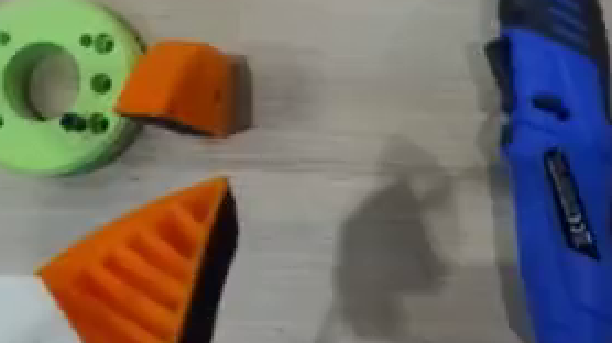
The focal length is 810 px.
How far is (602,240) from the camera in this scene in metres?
0.329

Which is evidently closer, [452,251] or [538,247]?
[538,247]

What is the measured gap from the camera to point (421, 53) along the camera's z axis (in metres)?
0.390

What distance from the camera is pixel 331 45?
15.66 inches

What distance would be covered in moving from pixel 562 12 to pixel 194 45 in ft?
0.525

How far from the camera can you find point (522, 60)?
1.138 ft

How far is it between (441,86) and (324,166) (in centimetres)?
6.9

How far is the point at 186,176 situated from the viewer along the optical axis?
15.98 inches

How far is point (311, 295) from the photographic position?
1.288 ft

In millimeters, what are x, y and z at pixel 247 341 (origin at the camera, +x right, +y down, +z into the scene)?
(-27, 82, 397)

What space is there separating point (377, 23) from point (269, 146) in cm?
8.1

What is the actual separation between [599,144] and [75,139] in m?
0.241

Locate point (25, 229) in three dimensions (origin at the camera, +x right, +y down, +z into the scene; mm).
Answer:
(-136, 29, 420)

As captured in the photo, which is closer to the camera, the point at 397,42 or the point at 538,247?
the point at 538,247

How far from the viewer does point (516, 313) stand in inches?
14.75

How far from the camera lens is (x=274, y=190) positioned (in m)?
0.399

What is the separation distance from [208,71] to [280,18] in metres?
0.061

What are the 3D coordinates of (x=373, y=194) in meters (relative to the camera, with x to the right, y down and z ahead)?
(0.033, 0.011, 0.390)

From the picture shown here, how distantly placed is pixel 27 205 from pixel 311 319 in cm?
15.2

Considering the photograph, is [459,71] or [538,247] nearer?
[538,247]

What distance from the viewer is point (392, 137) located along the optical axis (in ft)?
1.279
